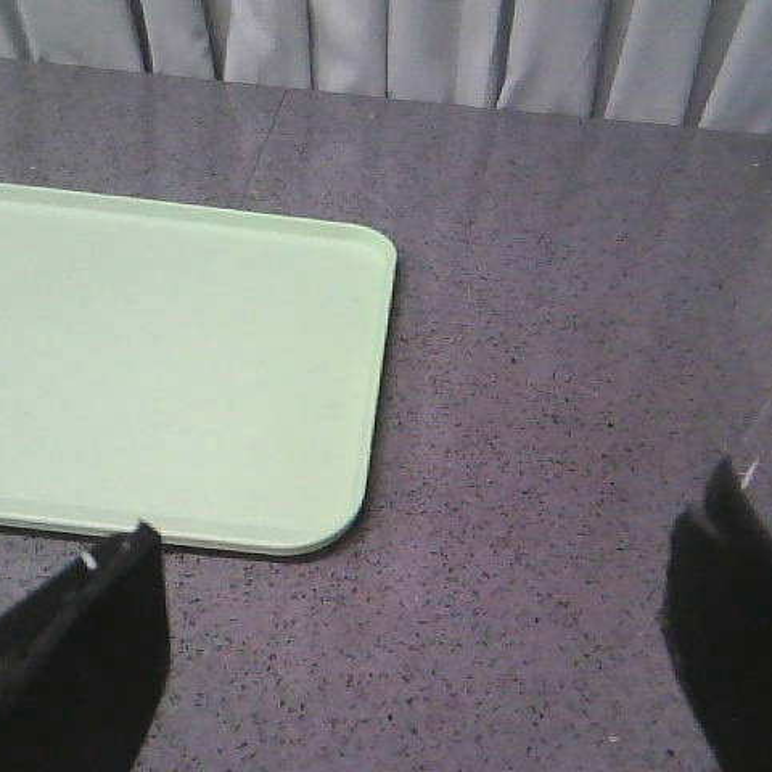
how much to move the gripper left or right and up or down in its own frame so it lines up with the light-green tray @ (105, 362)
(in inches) The in-plane displacement from the gripper axis to the light-green tray @ (105, 362) amounts to 6.2 in left and 2.9 in down.
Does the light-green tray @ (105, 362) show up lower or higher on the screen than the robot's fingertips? The light-green tray @ (105, 362) is higher in the camera image.
